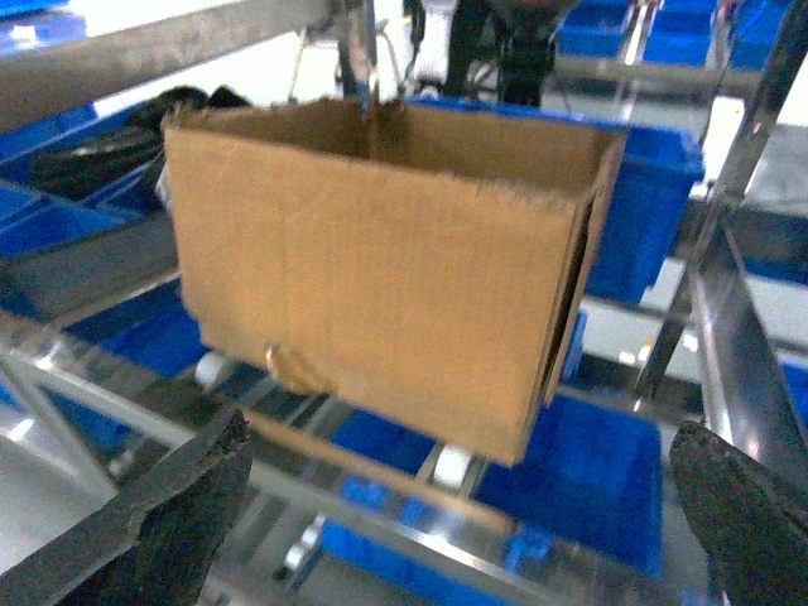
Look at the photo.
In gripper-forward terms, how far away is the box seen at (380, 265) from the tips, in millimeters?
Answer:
roughly 221 millimeters
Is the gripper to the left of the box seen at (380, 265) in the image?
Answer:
nope
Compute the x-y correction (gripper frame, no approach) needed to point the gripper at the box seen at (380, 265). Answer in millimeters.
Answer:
left 34 millimeters and down 67 millimeters
